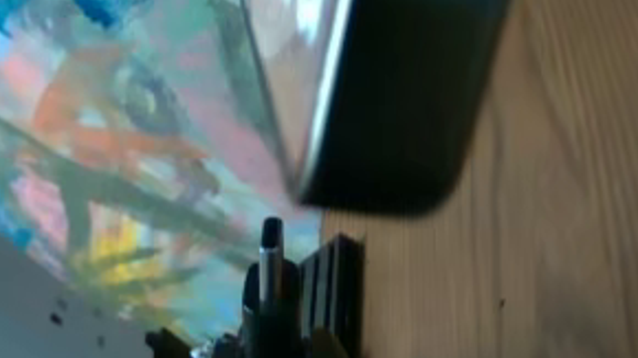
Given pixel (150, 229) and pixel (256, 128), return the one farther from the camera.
pixel (150, 229)
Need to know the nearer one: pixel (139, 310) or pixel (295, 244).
pixel (295, 244)
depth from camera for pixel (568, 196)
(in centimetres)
42.6
